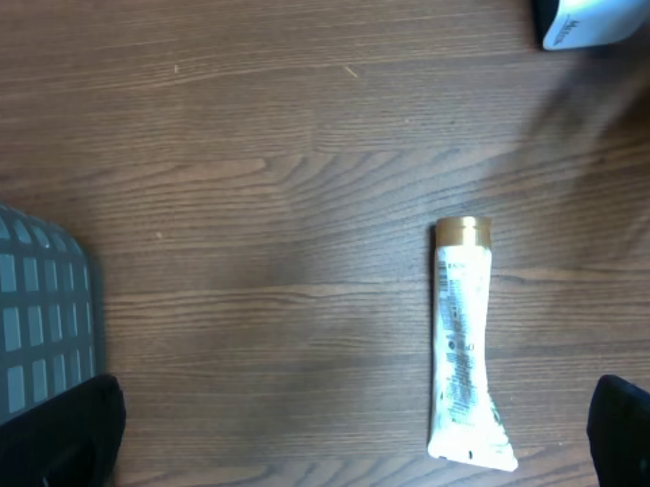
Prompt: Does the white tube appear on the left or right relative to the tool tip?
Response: right

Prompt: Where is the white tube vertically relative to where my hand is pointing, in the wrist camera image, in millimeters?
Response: down 229

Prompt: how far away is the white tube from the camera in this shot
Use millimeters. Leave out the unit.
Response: 363

